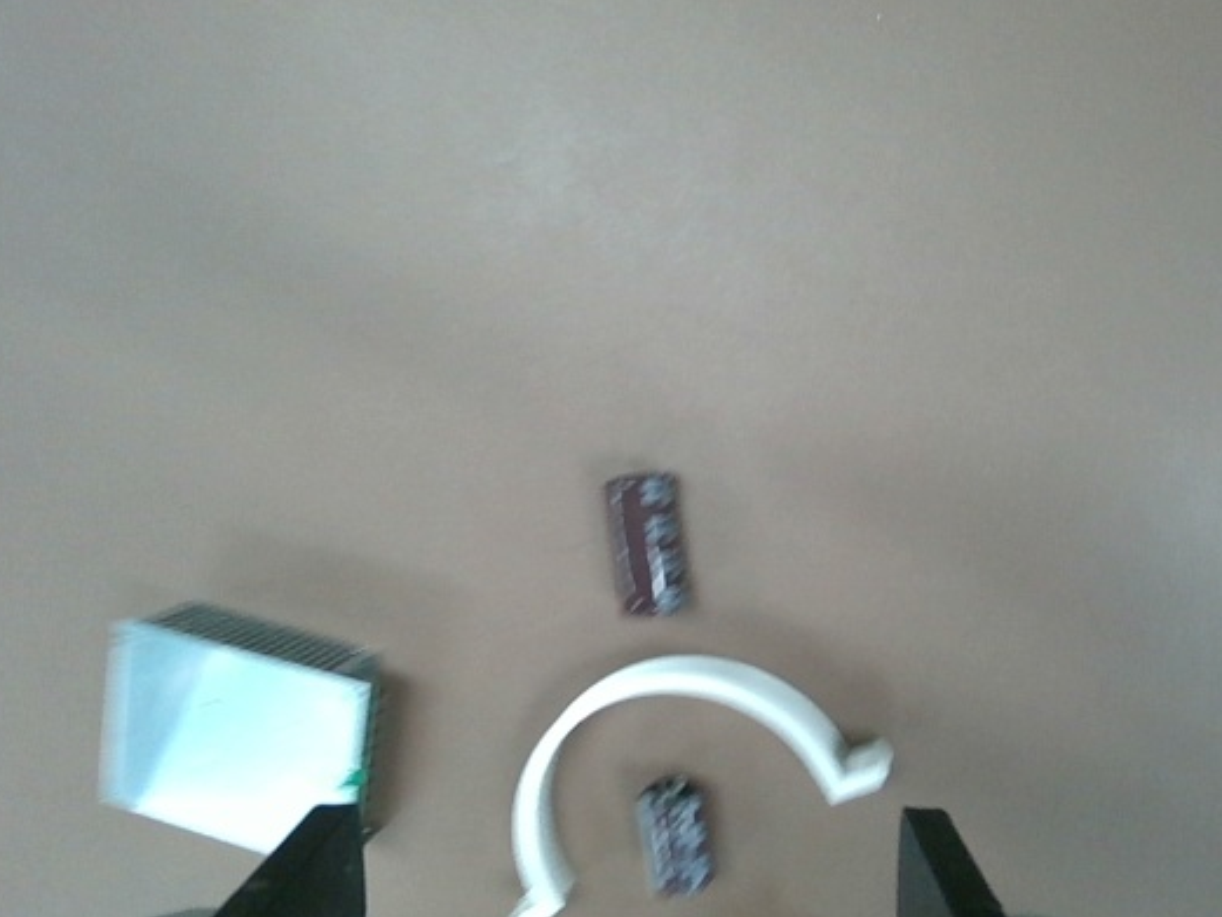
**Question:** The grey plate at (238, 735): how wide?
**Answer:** 137 mm

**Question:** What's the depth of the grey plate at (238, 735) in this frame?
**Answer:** 433 mm

